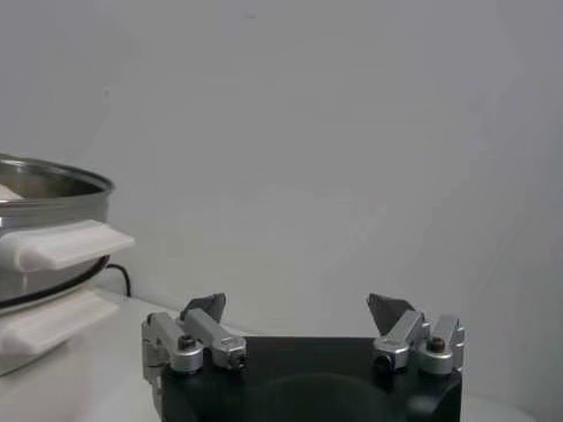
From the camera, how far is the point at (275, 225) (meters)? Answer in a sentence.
From where the picture was taken, the point at (275, 225) is about 0.553 m away.

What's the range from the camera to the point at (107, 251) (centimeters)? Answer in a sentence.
The point at (107, 251) is at a depth of 27.3 cm.

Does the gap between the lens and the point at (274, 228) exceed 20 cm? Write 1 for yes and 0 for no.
1

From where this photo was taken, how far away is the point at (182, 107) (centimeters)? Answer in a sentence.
Measured from the camera, the point at (182, 107) is 57.9 cm away.

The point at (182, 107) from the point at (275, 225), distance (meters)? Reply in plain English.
Straight-line distance, the point at (182, 107) to the point at (275, 225): 0.233 m.

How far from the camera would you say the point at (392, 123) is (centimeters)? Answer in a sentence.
The range from the camera to the point at (392, 123) is 48.9 cm.

